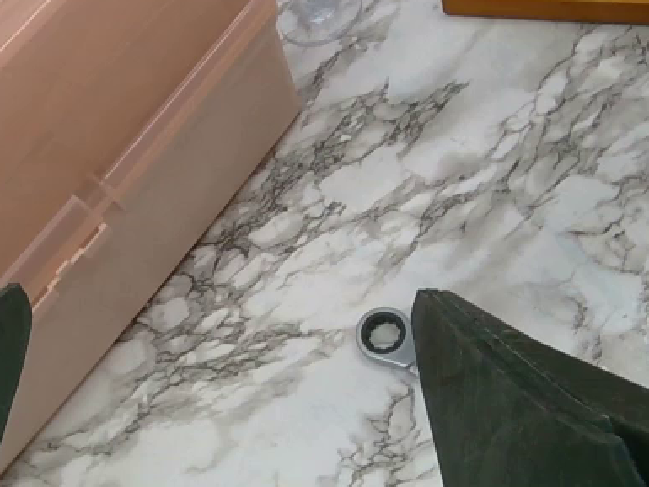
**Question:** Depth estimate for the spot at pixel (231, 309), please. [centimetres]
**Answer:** ~43.6 cm.

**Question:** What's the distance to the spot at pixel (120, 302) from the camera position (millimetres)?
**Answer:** ~420 mm.

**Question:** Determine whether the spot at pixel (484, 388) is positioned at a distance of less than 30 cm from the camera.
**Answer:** Yep.

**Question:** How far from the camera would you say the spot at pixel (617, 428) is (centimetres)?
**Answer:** ~7.7 cm.

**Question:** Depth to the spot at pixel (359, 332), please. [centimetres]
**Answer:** ~39.6 cm.

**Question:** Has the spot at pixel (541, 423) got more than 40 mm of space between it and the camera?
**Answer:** Yep.

